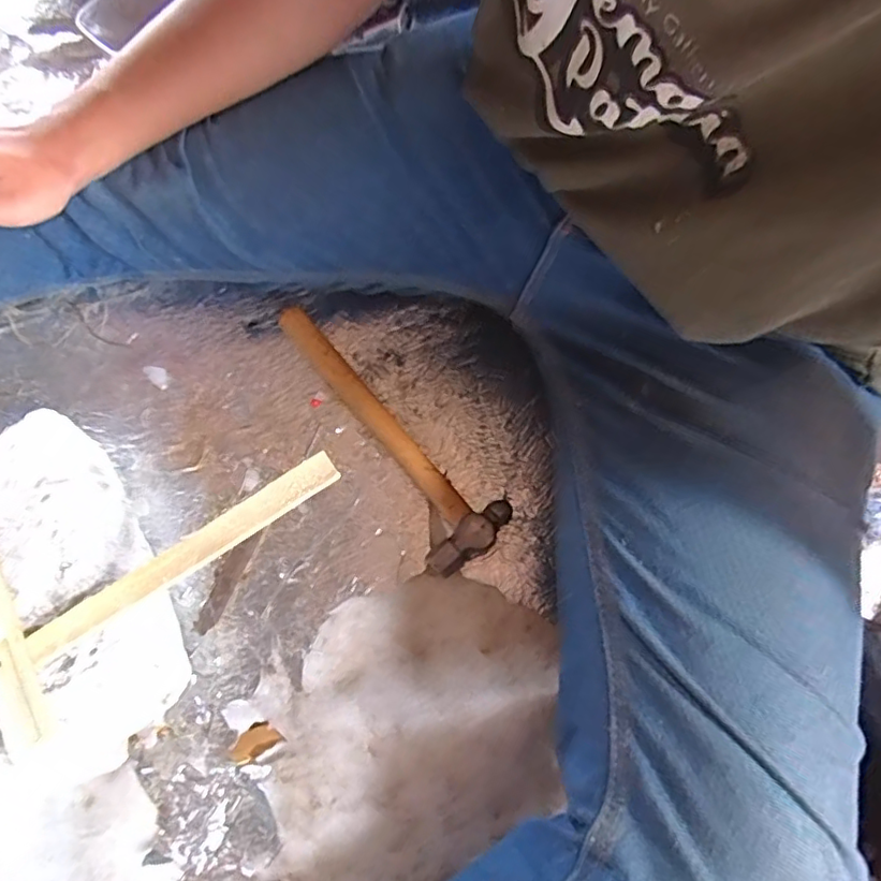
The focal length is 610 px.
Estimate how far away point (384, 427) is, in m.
0.502
